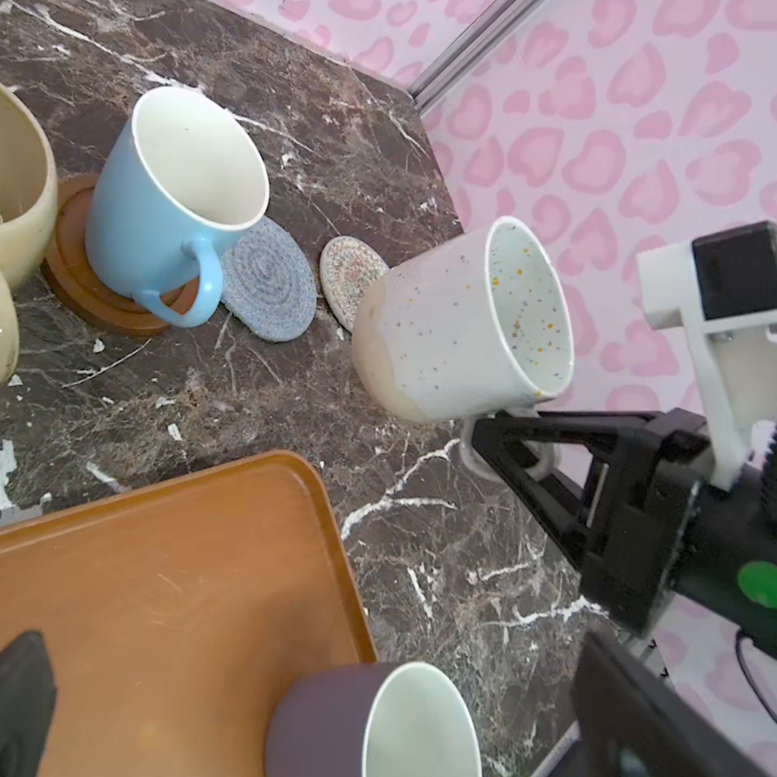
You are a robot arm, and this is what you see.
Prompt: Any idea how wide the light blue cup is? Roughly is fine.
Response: 8 cm

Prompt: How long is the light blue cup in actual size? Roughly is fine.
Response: 12 cm

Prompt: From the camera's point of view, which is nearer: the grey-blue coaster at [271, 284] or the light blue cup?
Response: The light blue cup

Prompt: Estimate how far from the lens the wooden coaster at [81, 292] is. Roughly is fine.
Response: 33 cm

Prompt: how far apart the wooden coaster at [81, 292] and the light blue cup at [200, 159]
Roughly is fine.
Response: 10 cm

